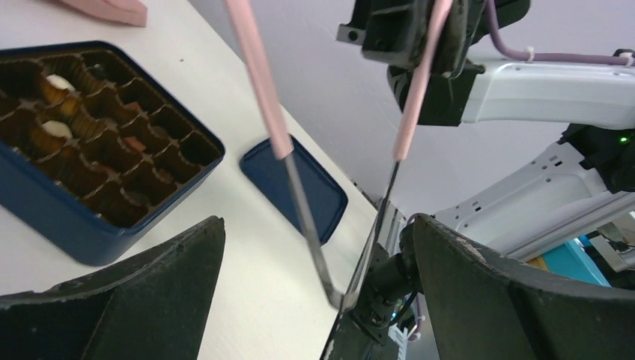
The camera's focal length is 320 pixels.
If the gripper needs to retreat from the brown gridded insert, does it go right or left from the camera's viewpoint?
Right.
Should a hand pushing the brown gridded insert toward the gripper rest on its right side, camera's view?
No.
